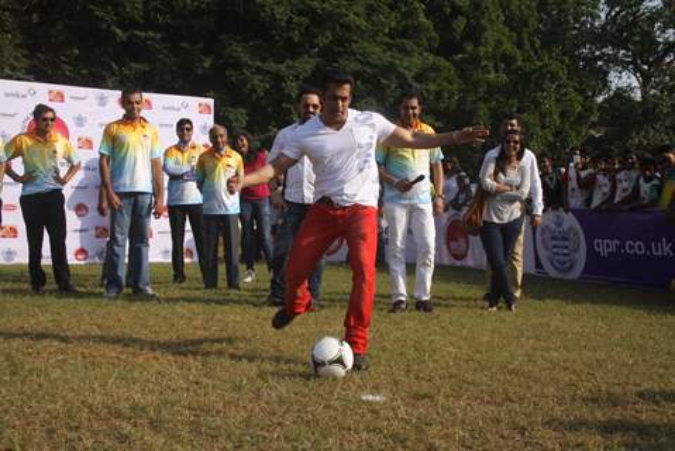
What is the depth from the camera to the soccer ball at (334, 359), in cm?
508.6
